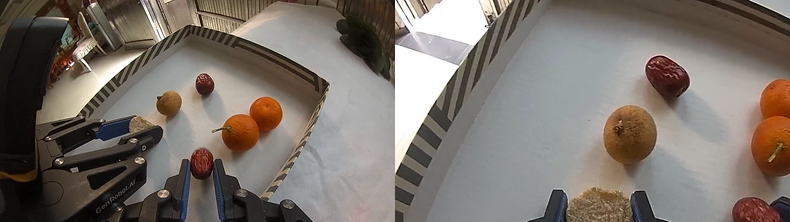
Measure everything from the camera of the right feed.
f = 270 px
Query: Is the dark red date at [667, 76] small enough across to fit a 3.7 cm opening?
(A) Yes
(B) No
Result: A
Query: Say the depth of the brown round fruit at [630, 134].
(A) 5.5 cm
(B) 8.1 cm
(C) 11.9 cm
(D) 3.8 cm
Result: C
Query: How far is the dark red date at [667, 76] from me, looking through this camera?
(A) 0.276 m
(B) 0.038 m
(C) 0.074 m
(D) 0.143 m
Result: D
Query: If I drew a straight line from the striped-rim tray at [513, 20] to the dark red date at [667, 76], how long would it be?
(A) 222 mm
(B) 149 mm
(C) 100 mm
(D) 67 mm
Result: C
